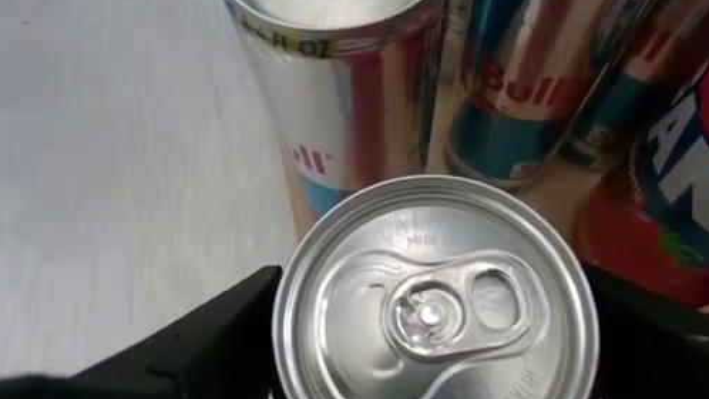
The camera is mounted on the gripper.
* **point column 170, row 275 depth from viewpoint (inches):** 10.8
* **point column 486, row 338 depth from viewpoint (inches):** 3.1
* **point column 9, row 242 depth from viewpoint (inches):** 11.6
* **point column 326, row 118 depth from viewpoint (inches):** 4.8
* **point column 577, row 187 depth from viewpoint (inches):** 8.7
